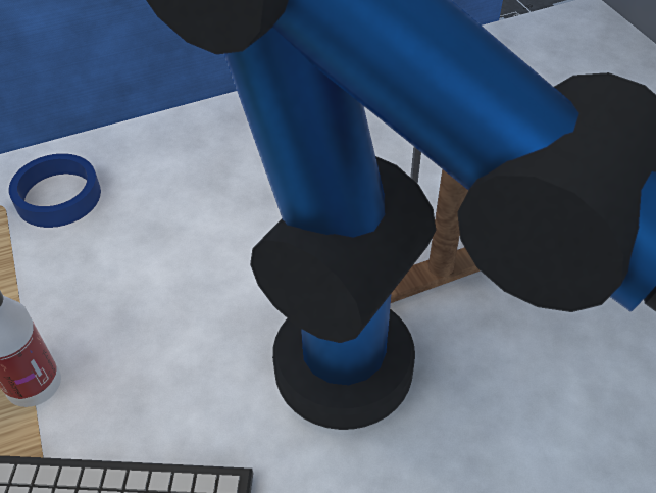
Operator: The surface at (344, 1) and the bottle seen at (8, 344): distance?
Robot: roughly 40.6 cm
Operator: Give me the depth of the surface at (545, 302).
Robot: roughly 44.7 cm
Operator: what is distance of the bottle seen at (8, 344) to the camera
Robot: roughly 61.5 cm
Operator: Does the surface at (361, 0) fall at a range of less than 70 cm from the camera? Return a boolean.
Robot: true
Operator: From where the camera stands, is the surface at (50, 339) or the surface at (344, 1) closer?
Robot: the surface at (344, 1)
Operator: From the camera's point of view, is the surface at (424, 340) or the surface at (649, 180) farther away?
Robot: the surface at (424, 340)
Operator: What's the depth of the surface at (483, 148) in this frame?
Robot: roughly 41.2 cm
